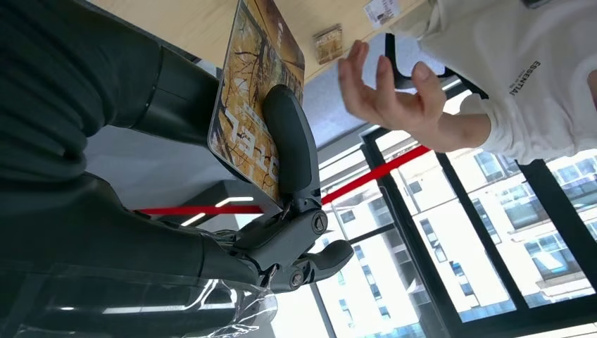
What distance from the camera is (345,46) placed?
1.945 ft

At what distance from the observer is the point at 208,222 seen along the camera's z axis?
11.420 feet

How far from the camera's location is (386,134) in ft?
12.03

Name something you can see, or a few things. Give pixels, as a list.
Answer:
- brown patterned room key card [257,91]
- small box [328,44]

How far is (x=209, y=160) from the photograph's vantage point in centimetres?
282.6
